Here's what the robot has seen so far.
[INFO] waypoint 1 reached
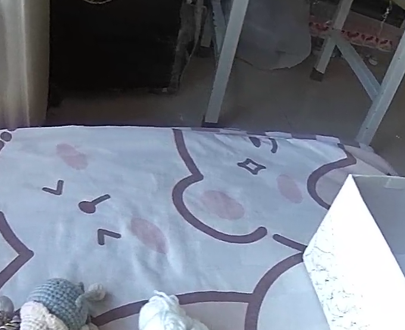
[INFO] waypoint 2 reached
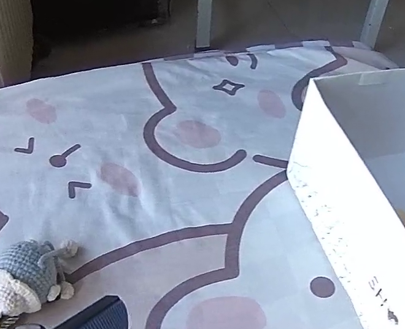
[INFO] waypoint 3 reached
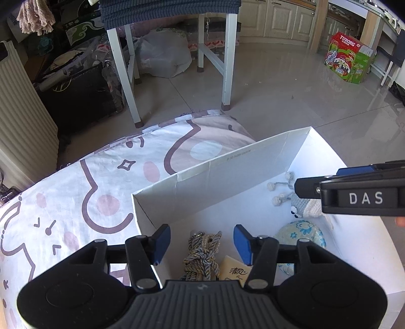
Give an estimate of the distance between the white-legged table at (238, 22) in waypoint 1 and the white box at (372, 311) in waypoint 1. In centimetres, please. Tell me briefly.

Around 56.8 centimeters.

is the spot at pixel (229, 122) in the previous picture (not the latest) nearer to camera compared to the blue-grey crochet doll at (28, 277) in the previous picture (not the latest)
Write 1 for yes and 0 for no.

0

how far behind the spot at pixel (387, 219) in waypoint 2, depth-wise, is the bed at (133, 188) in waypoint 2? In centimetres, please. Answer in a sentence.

I'd say 15.7 centimeters.

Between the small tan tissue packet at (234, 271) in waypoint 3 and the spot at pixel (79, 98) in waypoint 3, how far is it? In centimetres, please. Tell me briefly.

Just about 72.6 centimeters.

